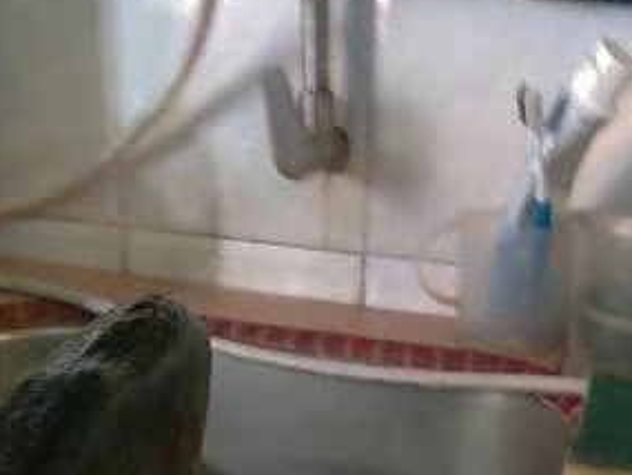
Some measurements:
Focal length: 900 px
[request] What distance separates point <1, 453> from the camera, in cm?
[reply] ~6.8 cm
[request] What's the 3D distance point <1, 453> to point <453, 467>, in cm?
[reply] ~50.0 cm
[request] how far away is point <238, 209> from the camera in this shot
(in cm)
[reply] ~67.3 cm
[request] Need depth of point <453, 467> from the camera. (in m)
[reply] ~0.540 m
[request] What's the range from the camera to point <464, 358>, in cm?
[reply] ~54.9 cm
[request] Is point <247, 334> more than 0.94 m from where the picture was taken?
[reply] no
